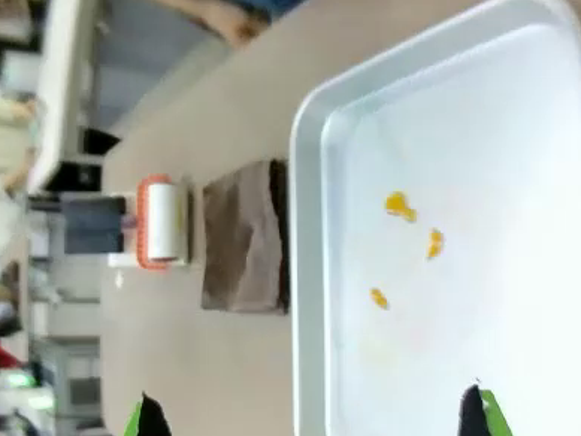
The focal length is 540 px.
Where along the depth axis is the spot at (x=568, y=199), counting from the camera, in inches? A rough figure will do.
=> Depth: 12 inches.
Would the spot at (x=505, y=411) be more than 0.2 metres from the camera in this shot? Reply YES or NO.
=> YES
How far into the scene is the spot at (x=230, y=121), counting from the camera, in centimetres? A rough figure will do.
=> About 68 centimetres.
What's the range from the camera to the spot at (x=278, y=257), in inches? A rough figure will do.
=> Around 22 inches.
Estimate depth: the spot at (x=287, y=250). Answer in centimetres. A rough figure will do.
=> I'd estimate 56 centimetres.
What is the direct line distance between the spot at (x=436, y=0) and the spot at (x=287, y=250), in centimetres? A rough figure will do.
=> 29 centimetres or so.
